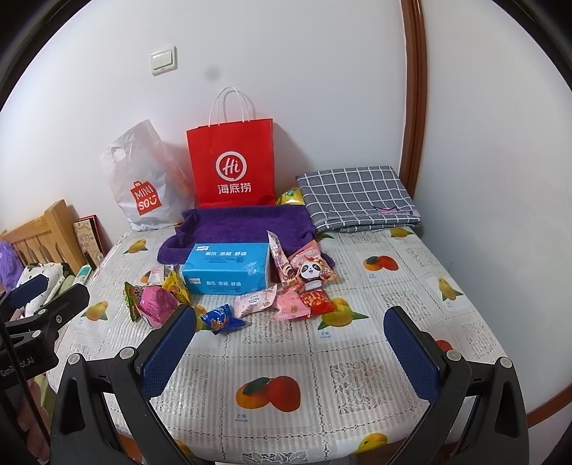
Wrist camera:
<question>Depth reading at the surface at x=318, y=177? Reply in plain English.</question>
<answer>It's about 65cm away.</answer>
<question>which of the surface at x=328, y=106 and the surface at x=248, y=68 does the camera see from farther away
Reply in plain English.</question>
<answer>The surface at x=328, y=106 lies farther out.</answer>
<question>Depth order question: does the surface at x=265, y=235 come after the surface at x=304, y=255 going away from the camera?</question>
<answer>yes</answer>
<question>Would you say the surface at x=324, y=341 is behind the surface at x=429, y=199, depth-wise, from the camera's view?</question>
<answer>no</answer>
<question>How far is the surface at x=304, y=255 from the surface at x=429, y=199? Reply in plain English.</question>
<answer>They're about 51cm apart.</answer>
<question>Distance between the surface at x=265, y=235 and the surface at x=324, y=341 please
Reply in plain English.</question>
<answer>approx 31cm</answer>
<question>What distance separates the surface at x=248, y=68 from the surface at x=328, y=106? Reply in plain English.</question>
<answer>Around 27cm, point to point.</answer>
